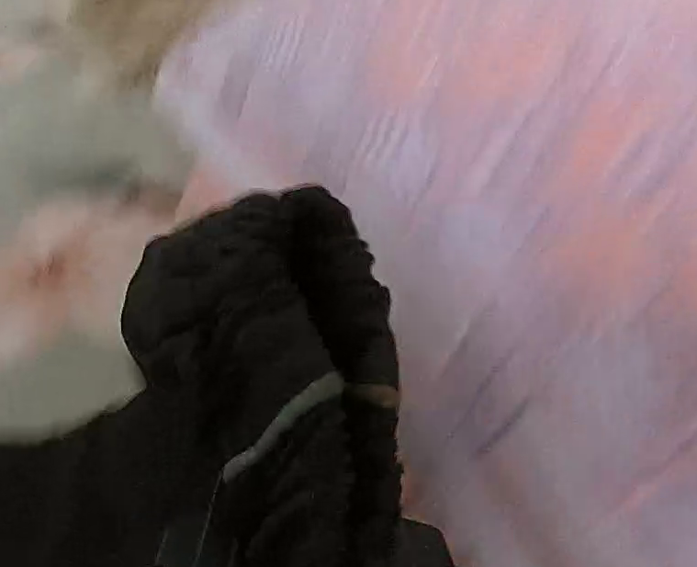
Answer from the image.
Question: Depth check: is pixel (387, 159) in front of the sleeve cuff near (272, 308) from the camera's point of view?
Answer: no

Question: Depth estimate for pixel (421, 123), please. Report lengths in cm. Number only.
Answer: 19.4

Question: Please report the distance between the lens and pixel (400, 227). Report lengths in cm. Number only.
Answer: 18.9

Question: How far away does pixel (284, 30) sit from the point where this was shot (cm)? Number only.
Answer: 26.0

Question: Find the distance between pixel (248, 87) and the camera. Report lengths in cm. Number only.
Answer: 26.5

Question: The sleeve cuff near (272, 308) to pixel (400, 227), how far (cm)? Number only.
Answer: 8.2

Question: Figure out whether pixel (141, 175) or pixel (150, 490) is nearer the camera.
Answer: pixel (150, 490)

